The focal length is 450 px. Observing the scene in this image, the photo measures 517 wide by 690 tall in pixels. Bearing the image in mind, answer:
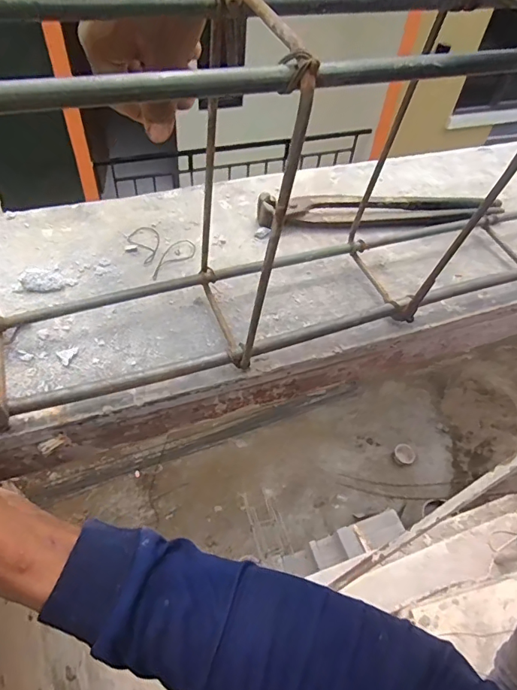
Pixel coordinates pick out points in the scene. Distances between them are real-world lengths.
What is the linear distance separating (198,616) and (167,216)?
1.067 ft

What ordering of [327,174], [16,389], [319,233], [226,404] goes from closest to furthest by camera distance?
[16,389]
[226,404]
[319,233]
[327,174]

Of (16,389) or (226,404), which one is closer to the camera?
(16,389)

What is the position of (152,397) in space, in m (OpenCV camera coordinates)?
(-0.069, 0.034, 0.294)

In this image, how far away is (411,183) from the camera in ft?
1.611

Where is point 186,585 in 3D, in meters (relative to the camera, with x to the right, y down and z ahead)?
(-0.040, 0.134, 0.252)

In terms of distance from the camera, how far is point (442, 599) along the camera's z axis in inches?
49.91

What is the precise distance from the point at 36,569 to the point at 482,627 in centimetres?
139.1

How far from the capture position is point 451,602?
1.261 metres

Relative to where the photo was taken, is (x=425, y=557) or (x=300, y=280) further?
(x=425, y=557)

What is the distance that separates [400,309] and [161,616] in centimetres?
25.1

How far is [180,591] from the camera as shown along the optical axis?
24.8 cm

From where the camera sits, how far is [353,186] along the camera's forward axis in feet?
1.579

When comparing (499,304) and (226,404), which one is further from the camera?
(499,304)

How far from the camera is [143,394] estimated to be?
0.294 m

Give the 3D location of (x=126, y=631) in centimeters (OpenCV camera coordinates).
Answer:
(-6.6, 14.4, 22.6)

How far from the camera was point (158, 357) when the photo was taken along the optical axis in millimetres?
317

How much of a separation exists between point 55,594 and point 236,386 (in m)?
0.156

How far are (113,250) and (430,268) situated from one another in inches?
10.91

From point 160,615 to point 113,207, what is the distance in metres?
0.343

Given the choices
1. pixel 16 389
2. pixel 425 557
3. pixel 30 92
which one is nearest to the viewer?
pixel 30 92

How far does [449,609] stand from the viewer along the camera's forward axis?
1.248 m

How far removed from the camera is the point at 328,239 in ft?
1.370
